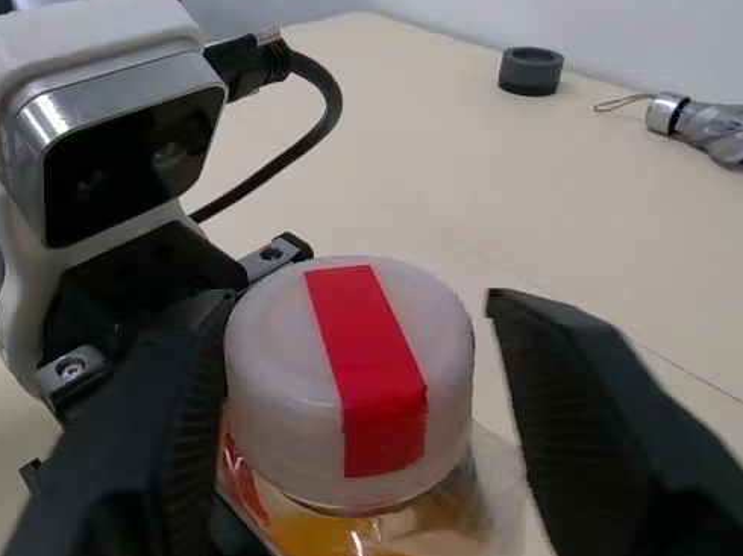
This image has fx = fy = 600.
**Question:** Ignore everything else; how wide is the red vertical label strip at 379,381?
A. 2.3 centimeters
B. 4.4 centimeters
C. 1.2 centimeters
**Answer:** C

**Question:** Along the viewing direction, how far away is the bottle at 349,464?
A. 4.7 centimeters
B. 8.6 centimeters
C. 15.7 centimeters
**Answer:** B

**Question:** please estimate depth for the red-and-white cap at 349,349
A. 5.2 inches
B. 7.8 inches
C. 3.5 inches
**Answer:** C

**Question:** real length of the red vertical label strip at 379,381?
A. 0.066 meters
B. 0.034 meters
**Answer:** B

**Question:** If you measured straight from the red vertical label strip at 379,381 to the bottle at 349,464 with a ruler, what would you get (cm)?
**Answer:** 1.3 centimeters

